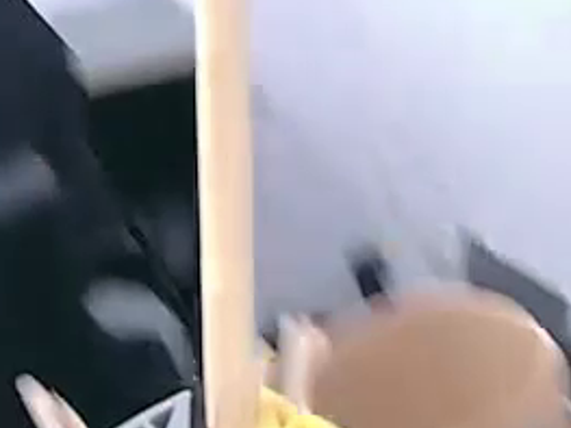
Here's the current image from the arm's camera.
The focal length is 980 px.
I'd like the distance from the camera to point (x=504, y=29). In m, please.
1.20 m.
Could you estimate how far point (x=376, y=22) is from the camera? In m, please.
1.41 m.
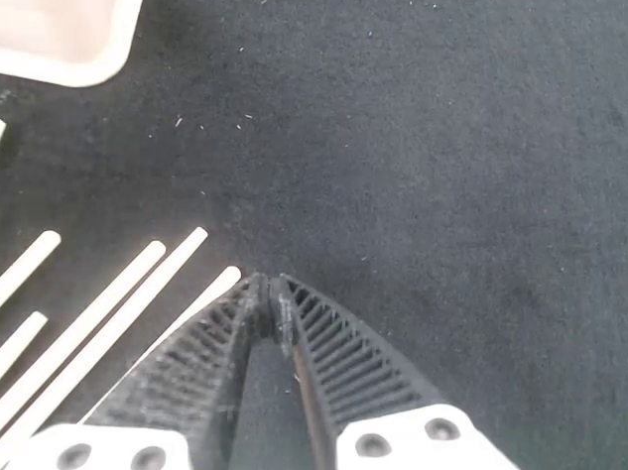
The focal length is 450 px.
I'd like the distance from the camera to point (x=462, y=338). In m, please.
0.17 m.
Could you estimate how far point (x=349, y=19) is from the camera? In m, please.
0.19 m.
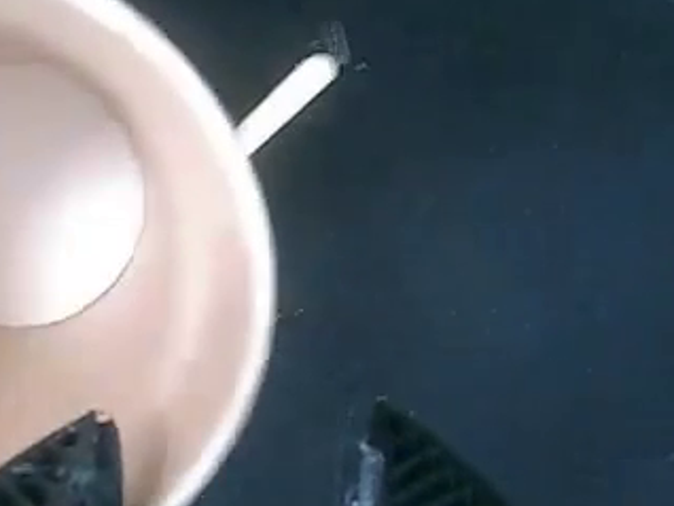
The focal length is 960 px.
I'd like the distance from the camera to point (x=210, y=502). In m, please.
0.24 m.
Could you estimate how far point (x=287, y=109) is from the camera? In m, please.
0.19 m.
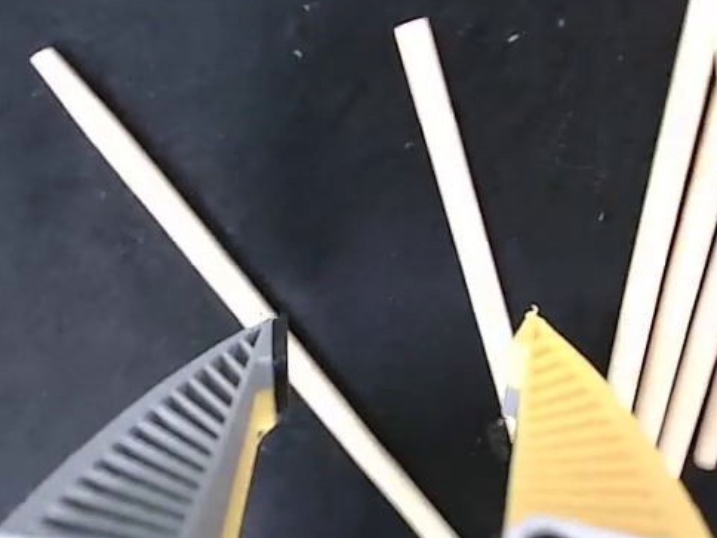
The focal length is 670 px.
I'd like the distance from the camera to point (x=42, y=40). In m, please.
0.11 m.
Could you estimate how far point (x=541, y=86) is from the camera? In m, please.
0.12 m.
